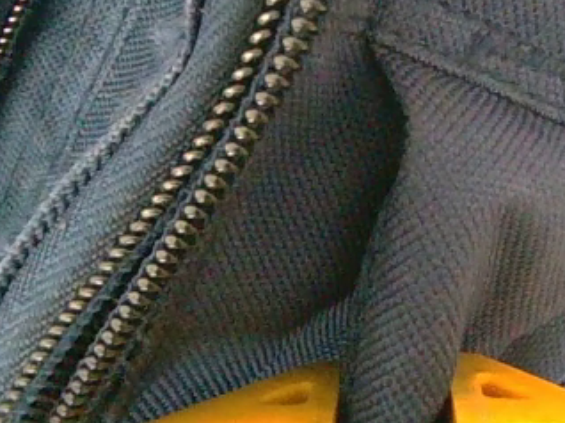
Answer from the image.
[request] How far into the scene is point (480, 221), counting from the camera? Use a full sentence.
[reply] The camera depth at point (480, 221) is 8.4 centimetres.
[request] How far is the black zipper at (272, 73) from me, looking through this camera? Use a full sentence.
[reply] The estimated depth of the black zipper at (272, 73) from the camera is 8.3 centimetres.
[request] Tell me the distance from the camera to point (446, 333). Use a full sentence.
[reply] The camera depth at point (446, 333) is 8.2 centimetres.
[request] Please compute the straight-line distance between point (349, 36) and point (553, 406). Use a full sentence.
[reply] In the real scene, point (349, 36) and point (553, 406) are separated by 4.8 centimetres, point to point.
[request] If I drew a straight line from the black zipper at (272, 73) to point (446, 333), how long would it be? Use a full sentence.
[reply] distance from the black zipper at (272, 73) to point (446, 333) is roughly 3.7 centimetres
[request] does the camera sit more than 6 centimetres from point (107, 0)
(Y/N)
[reply] Y.
